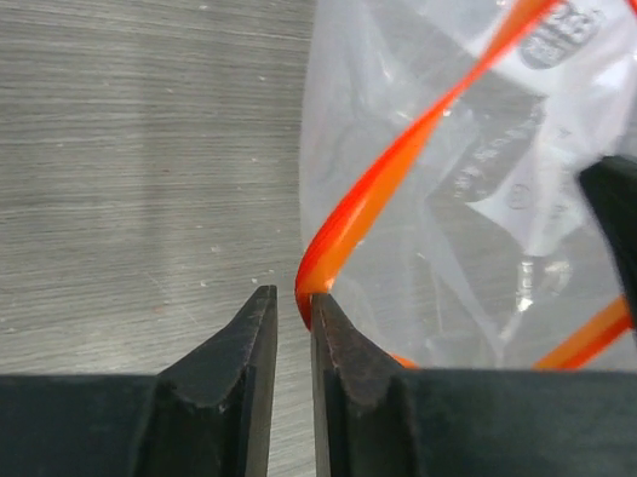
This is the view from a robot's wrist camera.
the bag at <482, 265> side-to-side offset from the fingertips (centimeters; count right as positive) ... 16
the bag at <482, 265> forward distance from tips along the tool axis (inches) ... 6
